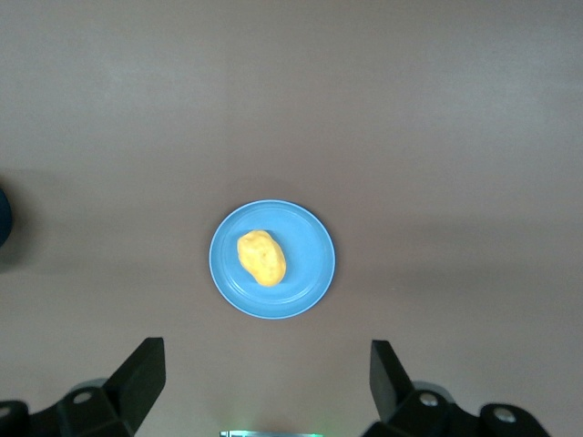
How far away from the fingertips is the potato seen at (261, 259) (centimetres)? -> Estimated at 35.6cm.
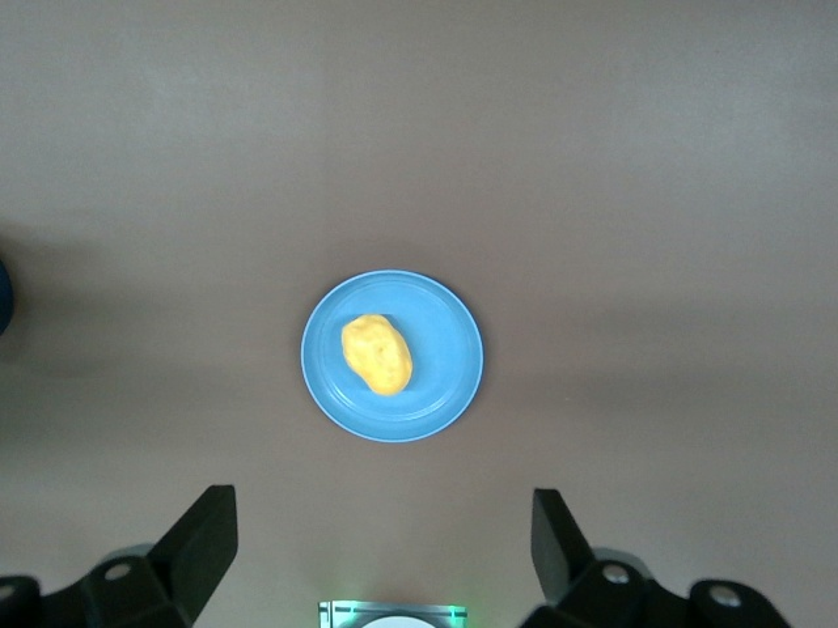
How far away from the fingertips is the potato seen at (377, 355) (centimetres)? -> Estimated at 35.2cm.
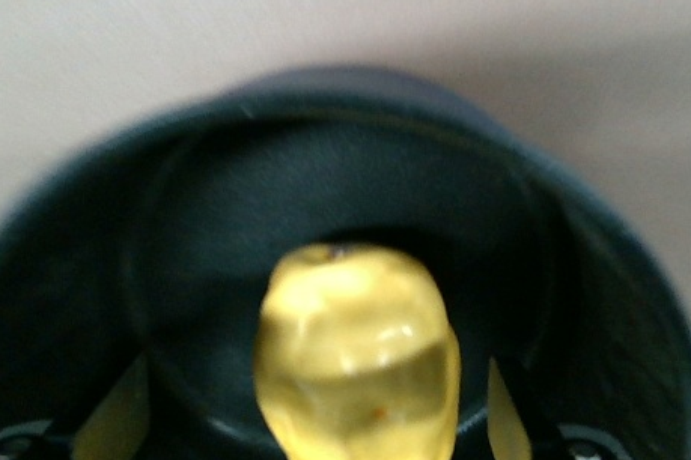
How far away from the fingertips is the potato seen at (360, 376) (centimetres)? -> Estimated at 1.2cm.
